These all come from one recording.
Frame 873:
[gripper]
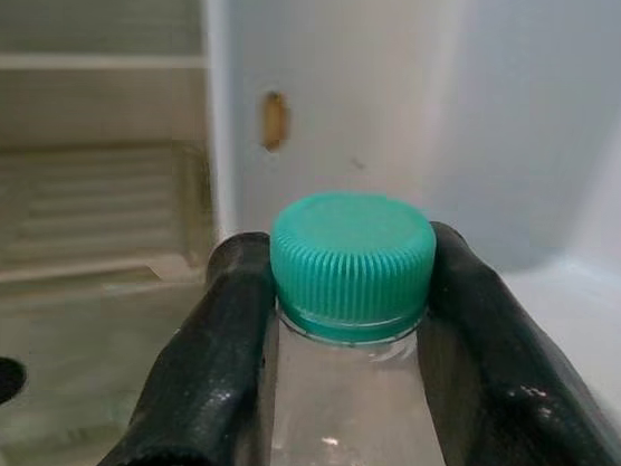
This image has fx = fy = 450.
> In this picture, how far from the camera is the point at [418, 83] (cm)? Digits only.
14.6
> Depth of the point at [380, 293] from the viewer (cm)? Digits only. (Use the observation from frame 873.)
7.0
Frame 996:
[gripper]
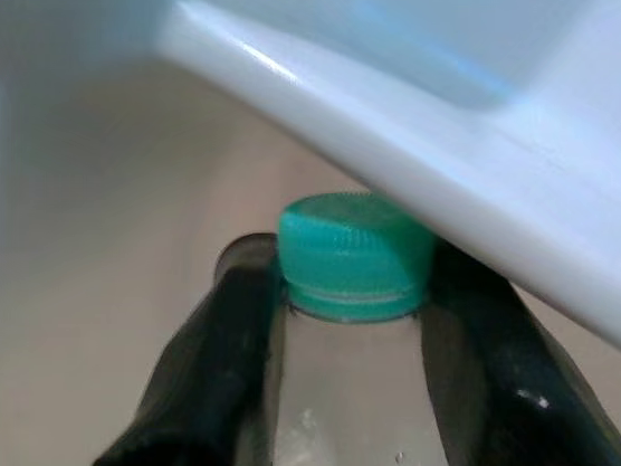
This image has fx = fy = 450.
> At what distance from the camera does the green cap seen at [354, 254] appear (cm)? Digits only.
7.1
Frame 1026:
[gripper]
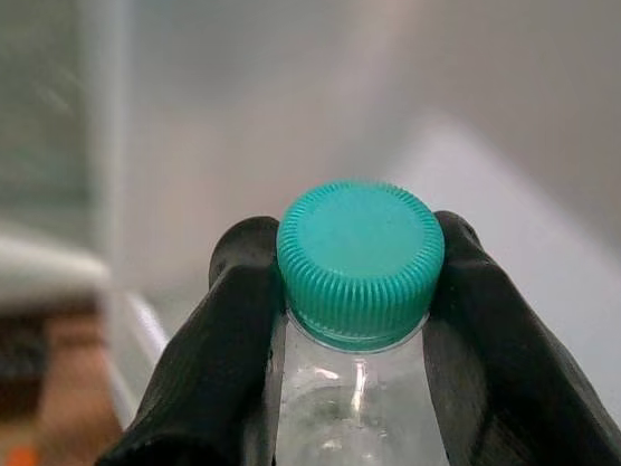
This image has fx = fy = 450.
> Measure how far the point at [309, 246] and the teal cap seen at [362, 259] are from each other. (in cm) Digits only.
0.9
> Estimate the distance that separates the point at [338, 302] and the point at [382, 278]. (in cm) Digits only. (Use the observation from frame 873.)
0.8
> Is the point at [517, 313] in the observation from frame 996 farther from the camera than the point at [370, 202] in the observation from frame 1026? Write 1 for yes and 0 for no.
0
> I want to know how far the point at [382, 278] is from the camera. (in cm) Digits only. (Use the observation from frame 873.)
6.9
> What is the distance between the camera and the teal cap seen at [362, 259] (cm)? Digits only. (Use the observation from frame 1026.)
7.5
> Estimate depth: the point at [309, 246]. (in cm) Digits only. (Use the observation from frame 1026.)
7.7
